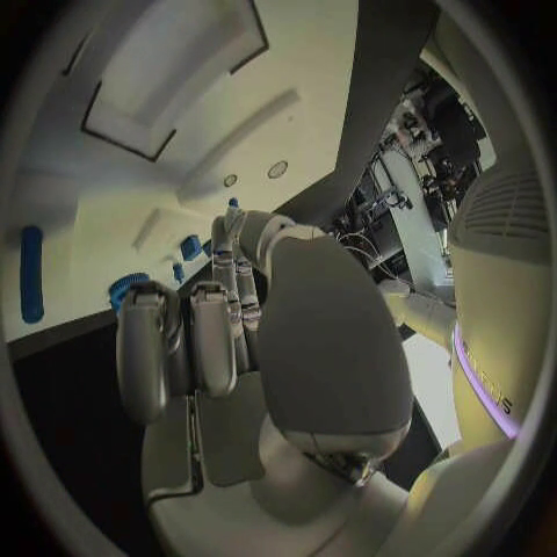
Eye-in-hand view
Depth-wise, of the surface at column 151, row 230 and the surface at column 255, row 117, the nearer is the surface at column 255, row 117.
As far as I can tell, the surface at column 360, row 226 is 547 mm from the camera.
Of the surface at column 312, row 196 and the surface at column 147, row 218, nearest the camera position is the surface at column 147, row 218.
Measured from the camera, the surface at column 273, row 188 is 181 mm away.
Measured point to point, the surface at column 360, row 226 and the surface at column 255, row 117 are 580 mm apart.
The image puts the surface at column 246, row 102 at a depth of 71 mm.
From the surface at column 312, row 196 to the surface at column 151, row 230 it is 270 mm.
